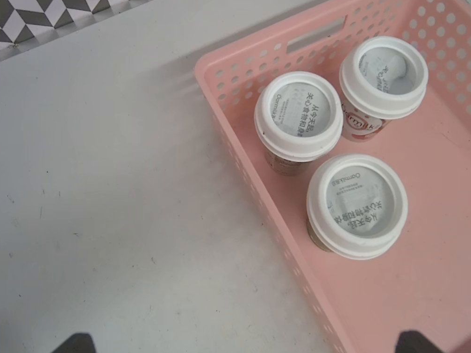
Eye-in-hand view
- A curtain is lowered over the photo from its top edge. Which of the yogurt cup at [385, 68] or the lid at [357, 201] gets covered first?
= the yogurt cup
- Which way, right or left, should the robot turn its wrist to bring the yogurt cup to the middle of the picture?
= right
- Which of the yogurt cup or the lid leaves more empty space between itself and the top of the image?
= the lid
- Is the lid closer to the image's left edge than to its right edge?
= no
